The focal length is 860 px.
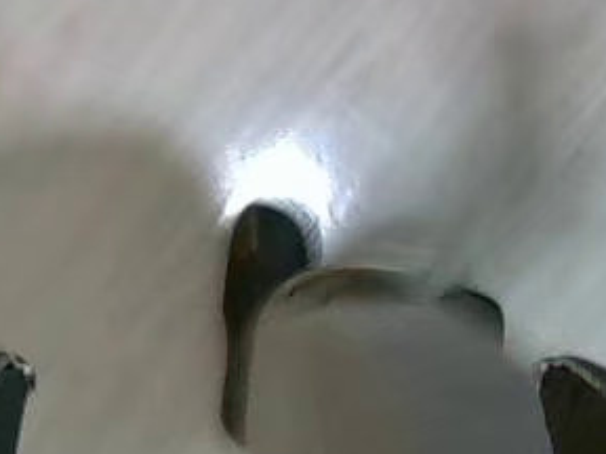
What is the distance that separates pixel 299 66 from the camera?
0.616m

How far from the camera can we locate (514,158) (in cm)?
65.7

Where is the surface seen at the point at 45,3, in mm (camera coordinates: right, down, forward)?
(-178, -154, 587)

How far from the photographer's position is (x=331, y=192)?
0.625 m

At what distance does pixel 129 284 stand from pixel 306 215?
13.8 cm

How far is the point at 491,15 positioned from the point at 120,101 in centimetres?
27.4

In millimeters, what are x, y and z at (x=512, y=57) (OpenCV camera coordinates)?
(151, -122, 649)

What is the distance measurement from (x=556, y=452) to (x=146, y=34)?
52.9 centimetres

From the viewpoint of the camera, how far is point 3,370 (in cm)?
9.9

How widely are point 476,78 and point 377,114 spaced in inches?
3.10

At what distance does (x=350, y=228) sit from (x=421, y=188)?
61 mm

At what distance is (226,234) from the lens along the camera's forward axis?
628 millimetres

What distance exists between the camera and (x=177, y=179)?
23.85 inches

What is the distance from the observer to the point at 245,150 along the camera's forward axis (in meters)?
0.612

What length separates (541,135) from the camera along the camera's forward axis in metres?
0.659

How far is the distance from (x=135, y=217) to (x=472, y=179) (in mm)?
250

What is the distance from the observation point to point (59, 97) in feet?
1.925

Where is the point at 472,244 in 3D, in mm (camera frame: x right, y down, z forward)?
(125, 14, 655)
